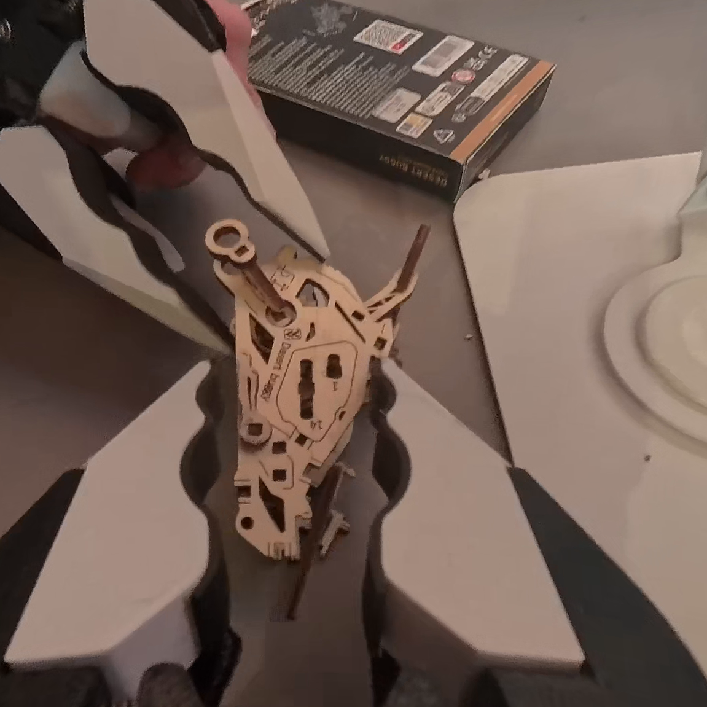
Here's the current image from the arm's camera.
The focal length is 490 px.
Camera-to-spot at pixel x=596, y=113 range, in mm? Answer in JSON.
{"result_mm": 299}
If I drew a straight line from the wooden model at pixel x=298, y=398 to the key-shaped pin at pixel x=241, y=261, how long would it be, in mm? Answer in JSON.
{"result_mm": 43}
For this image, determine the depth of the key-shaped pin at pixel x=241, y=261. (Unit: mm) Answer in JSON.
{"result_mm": 145}
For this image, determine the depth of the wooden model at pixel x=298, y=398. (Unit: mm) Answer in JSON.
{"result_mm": 144}
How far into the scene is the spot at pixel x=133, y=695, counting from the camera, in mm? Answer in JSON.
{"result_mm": 58}
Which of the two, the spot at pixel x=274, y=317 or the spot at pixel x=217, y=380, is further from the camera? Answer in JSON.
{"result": "spot at pixel x=274, y=317"}
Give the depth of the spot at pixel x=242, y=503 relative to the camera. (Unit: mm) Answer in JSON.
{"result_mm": 133}
